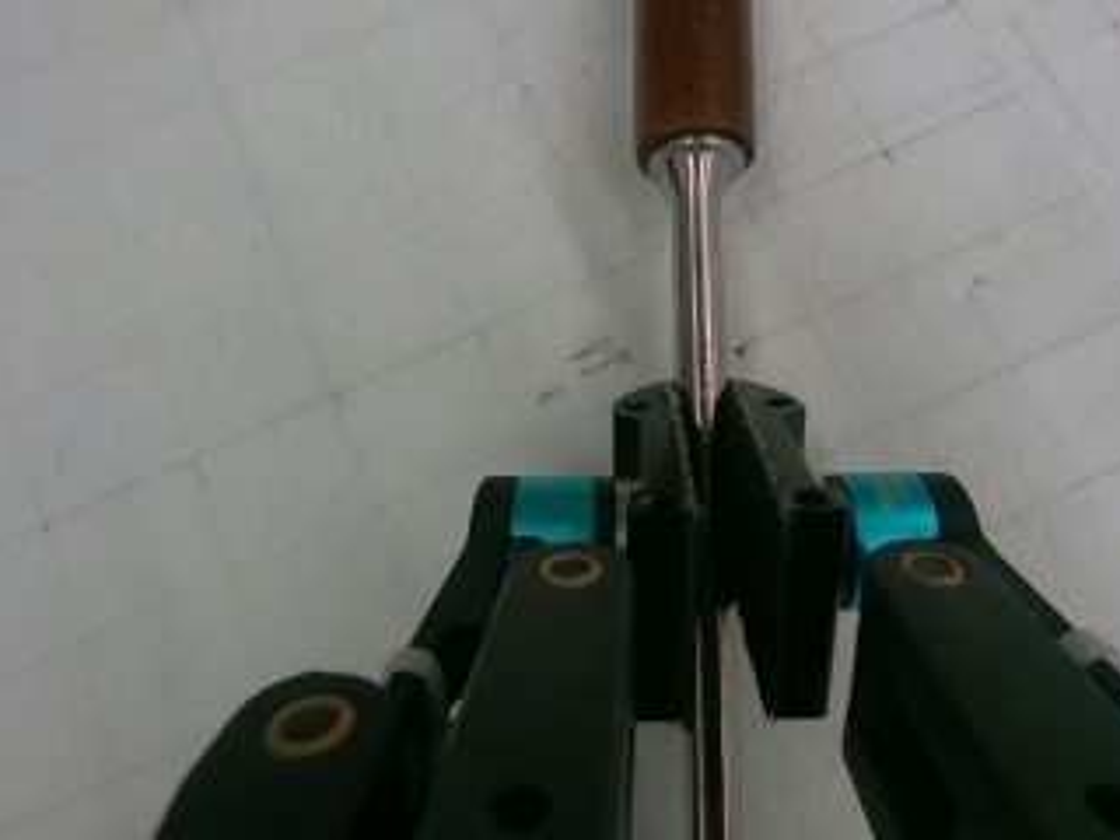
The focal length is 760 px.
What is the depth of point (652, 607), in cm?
7.9
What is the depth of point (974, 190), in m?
0.120
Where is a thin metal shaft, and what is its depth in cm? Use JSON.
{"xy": [698, 166], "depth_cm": 9.4}
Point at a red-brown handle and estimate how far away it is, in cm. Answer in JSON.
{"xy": [691, 64], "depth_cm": 9.4}
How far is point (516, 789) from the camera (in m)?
0.048
